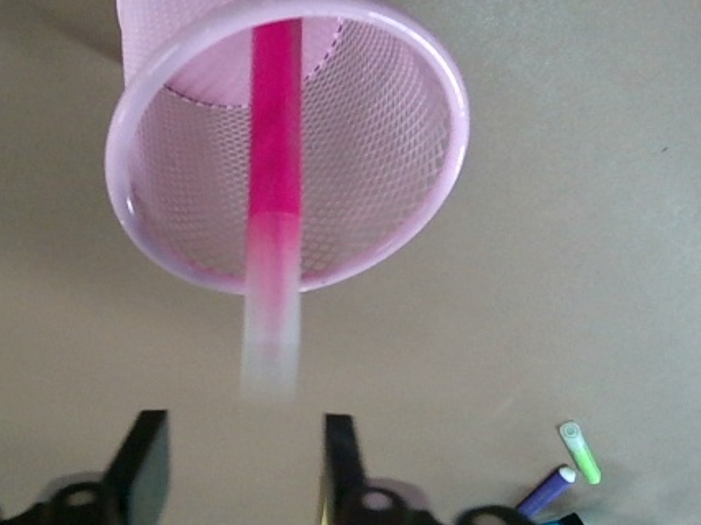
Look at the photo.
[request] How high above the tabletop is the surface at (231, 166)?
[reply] 4.1 centimetres
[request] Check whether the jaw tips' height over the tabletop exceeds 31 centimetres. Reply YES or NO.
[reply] NO
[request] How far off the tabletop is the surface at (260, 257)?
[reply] 11.1 centimetres
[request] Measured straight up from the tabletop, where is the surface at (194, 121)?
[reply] 1.6 centimetres
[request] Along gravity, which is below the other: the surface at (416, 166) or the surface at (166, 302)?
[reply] the surface at (166, 302)
